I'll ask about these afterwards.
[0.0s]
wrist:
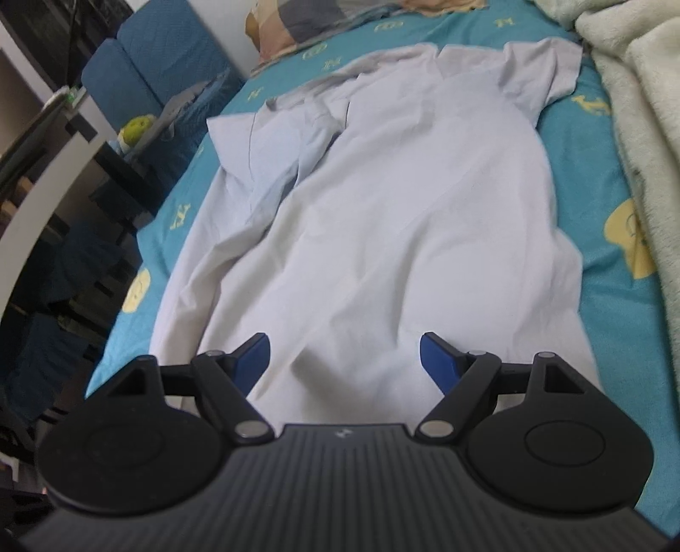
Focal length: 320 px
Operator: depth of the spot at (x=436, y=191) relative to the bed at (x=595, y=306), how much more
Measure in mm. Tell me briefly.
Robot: 89 millimeters, approximately.
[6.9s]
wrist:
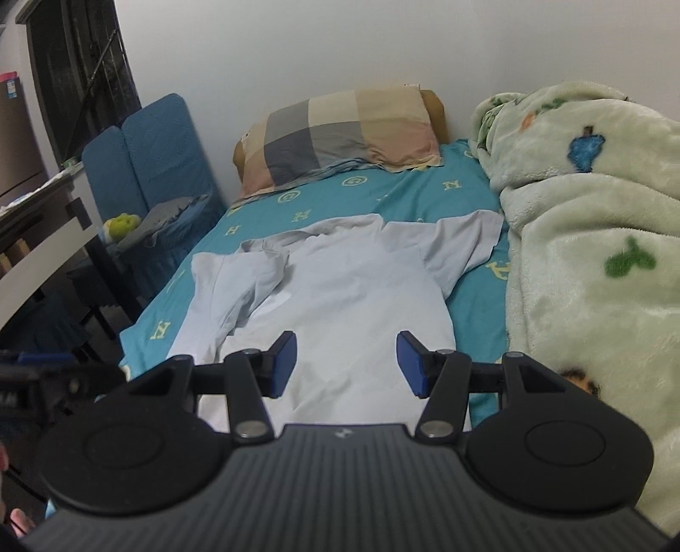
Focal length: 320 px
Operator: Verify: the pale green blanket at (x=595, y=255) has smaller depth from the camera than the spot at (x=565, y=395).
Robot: Nope
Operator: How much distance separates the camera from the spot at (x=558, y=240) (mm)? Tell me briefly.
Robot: Close to 222 millimeters.
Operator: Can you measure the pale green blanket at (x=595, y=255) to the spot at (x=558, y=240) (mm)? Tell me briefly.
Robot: Approximately 47 millimeters.
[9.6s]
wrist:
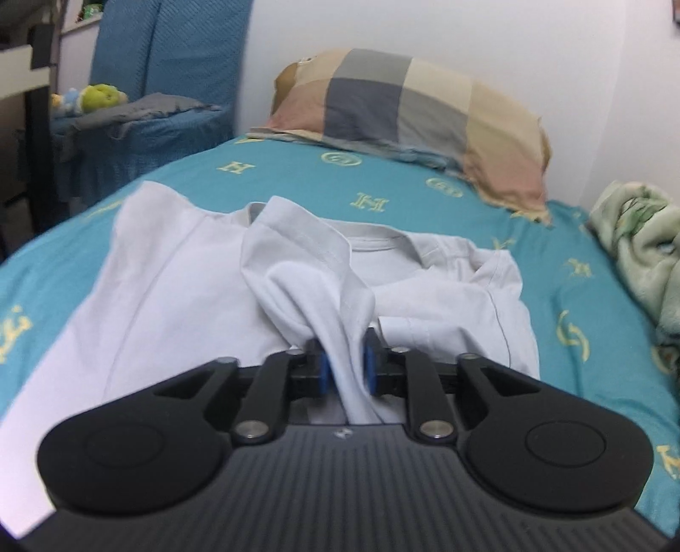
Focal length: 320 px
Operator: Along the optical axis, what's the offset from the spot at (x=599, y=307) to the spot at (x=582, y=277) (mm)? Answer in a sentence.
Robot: The spot at (x=582, y=277) is farther by 60 millimeters.
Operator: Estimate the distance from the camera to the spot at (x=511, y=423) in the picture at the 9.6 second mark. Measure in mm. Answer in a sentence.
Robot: The depth is 54 millimeters.
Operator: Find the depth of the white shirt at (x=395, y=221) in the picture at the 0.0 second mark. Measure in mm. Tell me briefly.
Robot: Close to 240 millimeters.
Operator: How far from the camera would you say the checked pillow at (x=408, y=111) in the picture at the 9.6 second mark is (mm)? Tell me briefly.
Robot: Roughly 651 millimeters.
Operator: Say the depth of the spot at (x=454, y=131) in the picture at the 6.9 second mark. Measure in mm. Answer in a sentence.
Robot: That's 1161 millimeters.
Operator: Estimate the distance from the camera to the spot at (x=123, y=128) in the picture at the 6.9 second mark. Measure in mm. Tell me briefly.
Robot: Depth: 1102 millimeters.
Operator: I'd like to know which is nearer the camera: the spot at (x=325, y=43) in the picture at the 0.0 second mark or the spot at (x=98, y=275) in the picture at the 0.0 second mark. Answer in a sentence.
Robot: The spot at (x=325, y=43) in the picture at the 0.0 second mark is the nearer one.
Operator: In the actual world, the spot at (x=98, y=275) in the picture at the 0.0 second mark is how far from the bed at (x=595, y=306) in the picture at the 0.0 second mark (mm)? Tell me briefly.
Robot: Roughly 1447 millimeters.
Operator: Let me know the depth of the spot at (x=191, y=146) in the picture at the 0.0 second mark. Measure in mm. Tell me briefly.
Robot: 936 millimeters, roughly.
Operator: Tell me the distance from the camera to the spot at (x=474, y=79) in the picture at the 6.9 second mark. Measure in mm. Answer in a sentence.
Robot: Its depth is about 1050 millimeters.
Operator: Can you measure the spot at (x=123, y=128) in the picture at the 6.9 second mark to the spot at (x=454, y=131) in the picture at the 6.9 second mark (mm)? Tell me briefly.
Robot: About 1493 millimeters.
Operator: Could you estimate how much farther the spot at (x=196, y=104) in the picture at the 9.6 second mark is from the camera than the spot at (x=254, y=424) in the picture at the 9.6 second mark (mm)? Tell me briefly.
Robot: Roughly 766 millimeters farther from the camera.
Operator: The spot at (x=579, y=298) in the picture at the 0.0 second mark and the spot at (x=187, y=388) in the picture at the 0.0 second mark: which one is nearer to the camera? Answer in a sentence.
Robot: Pretty sure it's the spot at (x=187, y=388) in the picture at the 0.0 second mark.
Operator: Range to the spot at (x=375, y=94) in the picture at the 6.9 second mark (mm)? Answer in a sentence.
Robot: That's 998 millimeters.
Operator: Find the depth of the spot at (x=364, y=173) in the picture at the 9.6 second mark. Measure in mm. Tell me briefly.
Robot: Estimated at 525 millimeters.
